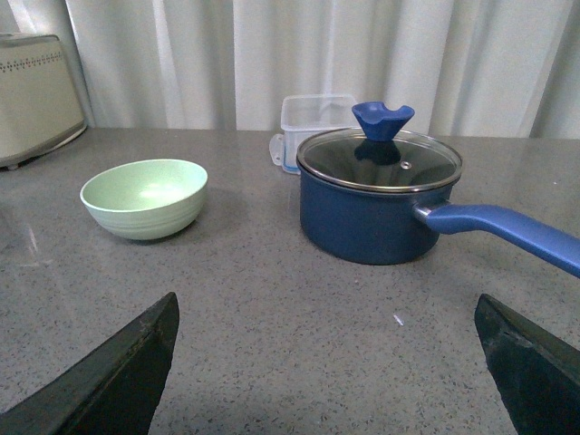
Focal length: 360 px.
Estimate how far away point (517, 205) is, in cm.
48.1
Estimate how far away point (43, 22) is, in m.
0.665
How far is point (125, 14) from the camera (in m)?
0.665
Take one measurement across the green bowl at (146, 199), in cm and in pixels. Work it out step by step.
Physical size ≈ 12.4 cm
Opposite edges: (82, 199), (205, 199)
Size in pixels = 205 - 82 = 123 px
